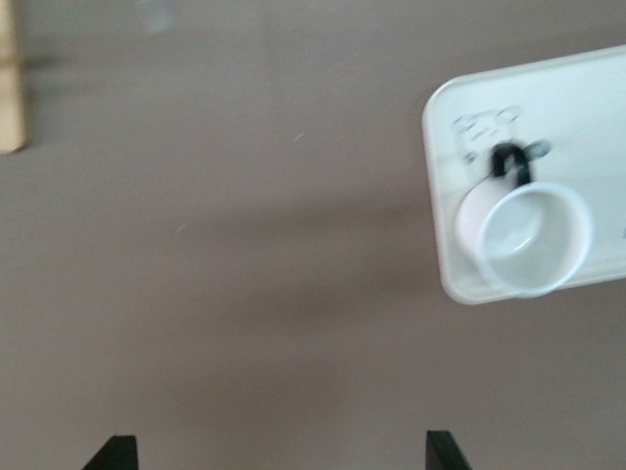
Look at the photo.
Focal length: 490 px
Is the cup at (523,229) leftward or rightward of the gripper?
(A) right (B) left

A

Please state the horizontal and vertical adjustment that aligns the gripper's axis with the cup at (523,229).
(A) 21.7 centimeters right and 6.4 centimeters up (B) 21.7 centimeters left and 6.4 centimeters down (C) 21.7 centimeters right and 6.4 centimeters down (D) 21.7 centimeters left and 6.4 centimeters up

A

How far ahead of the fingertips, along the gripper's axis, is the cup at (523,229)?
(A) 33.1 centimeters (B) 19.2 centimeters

A

